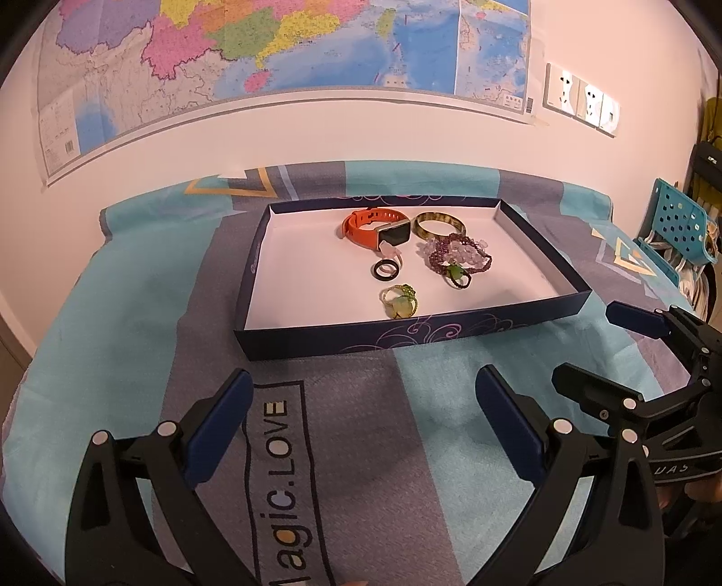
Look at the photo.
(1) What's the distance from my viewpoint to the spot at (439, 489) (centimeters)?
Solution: 11.8 cm
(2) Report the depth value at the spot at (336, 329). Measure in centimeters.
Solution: 16.5 cm
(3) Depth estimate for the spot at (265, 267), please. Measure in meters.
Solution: 0.250 m
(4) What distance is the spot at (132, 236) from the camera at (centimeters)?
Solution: 31.3 cm
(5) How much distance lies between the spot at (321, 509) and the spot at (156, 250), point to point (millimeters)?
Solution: 341 mm
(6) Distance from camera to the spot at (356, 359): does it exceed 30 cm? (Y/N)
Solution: N
